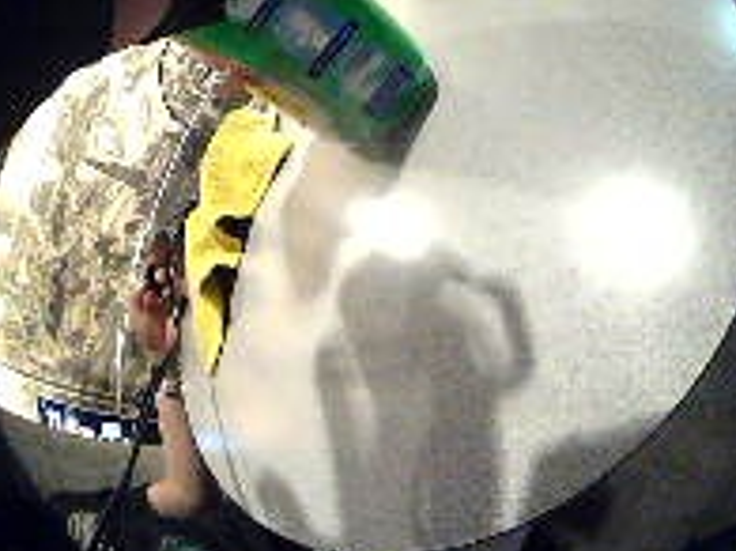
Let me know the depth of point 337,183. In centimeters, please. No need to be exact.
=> about 16 centimeters
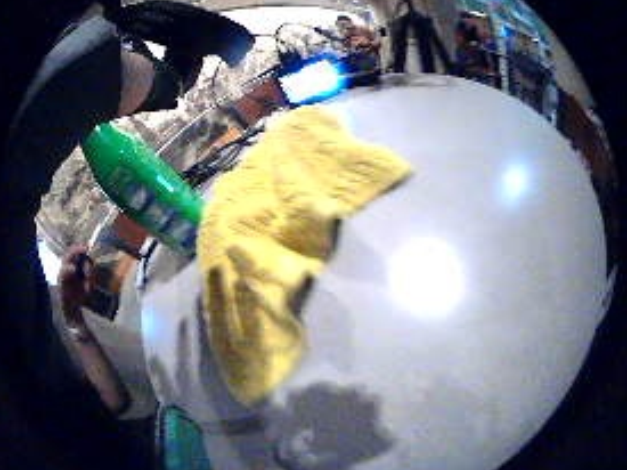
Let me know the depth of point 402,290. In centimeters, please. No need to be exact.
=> about 9 centimeters
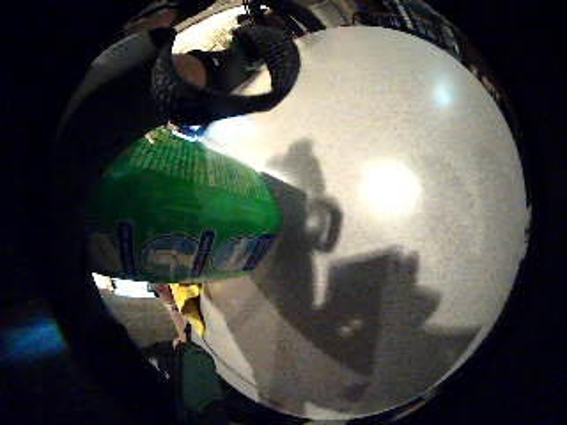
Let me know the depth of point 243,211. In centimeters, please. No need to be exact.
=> about 6 centimeters
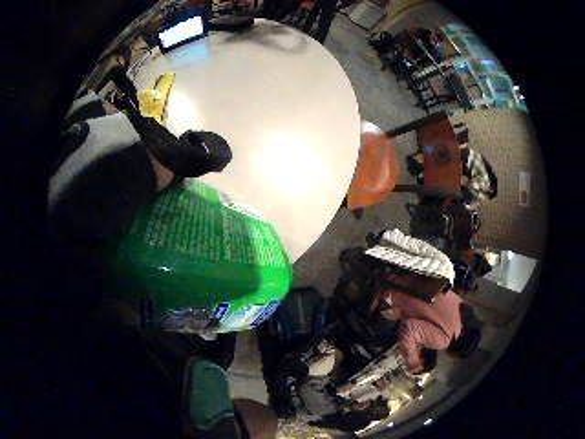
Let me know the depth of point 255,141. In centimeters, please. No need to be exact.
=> about 20 centimeters
